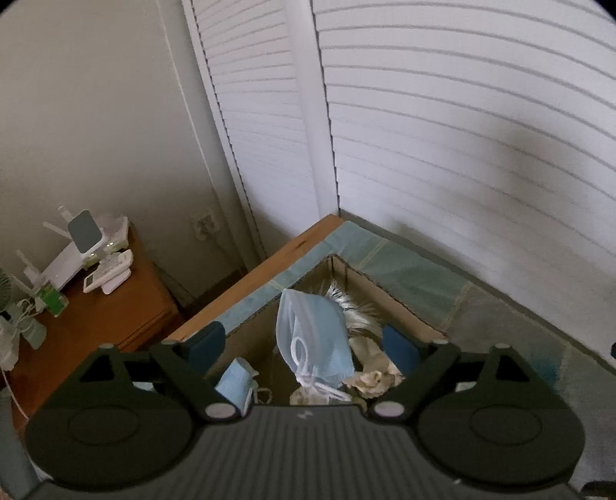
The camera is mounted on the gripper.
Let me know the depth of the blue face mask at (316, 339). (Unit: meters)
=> 0.204 m
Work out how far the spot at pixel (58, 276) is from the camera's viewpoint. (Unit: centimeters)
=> 49.9 cm
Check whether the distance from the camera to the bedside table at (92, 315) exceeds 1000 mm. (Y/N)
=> N
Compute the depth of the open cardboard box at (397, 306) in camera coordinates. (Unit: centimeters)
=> 22.8 cm
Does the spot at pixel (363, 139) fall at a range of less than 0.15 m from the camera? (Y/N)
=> N
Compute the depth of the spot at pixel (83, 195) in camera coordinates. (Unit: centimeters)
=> 57.4 cm
